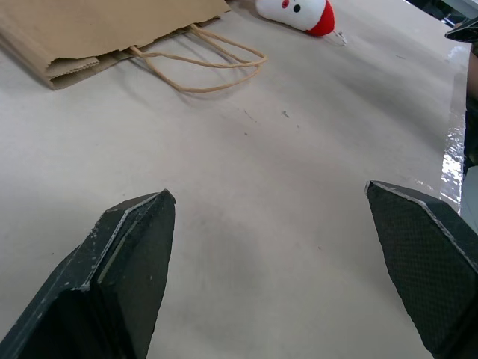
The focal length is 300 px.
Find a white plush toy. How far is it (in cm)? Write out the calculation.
Pixel: (311, 16)
Endpoints: (266, 18), (334, 18)
Size in pixels = 334 - 266 = 68 px
Physical size ≈ 8.0 cm
Depth = focal length * physical size / size in pixels = 300 * 8.0 / 68 = 35.3 cm
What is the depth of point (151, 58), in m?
0.220
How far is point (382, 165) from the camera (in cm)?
24.1
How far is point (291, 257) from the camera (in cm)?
15.8
